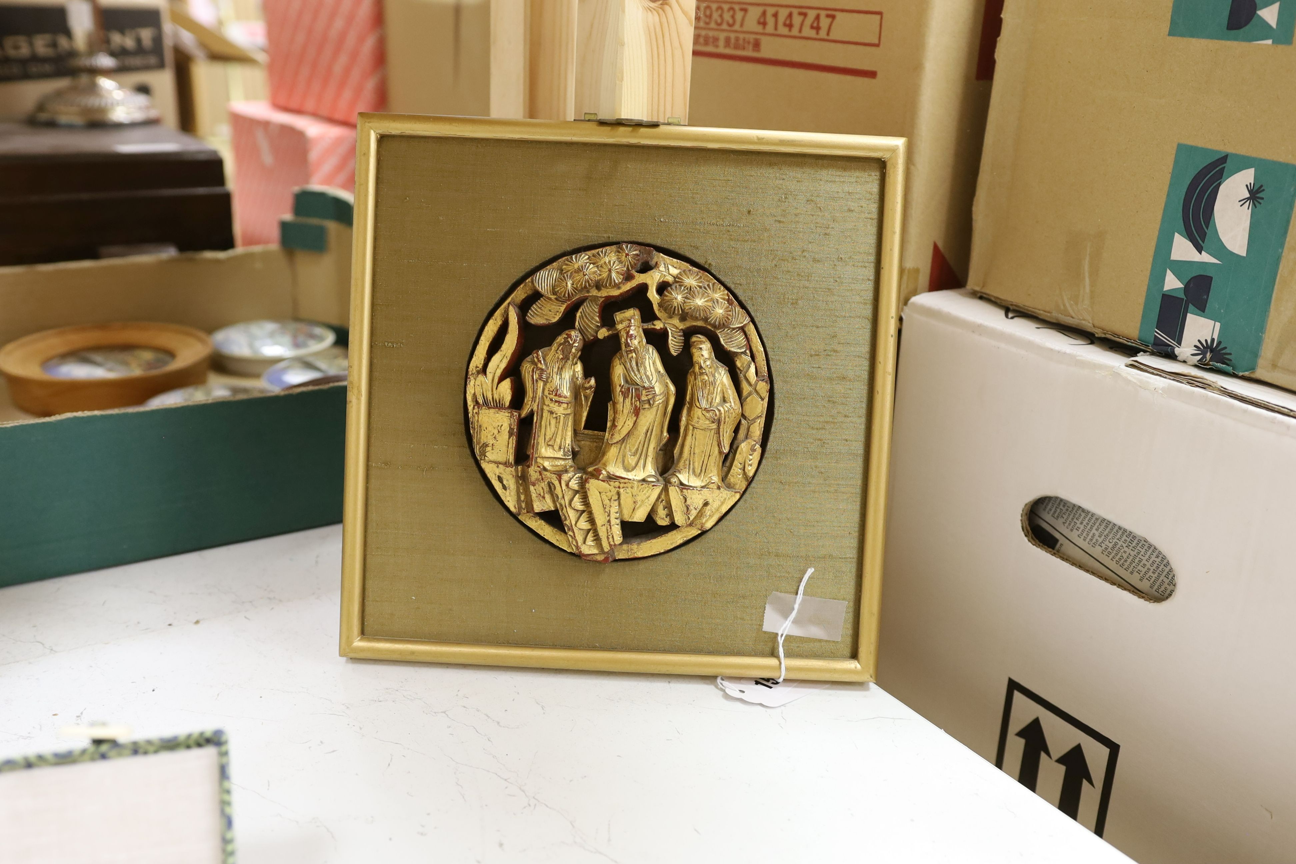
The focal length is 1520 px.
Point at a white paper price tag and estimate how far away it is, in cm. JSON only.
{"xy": [767, 689], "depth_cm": 77.3}
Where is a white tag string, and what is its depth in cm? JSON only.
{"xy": [789, 623], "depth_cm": 77.3}
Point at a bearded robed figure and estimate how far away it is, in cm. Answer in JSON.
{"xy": [635, 407], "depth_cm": 74.7}
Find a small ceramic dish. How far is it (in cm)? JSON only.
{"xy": [204, 394], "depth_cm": 98.0}
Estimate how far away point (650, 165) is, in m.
0.75
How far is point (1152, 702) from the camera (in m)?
0.76
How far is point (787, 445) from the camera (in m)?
0.77
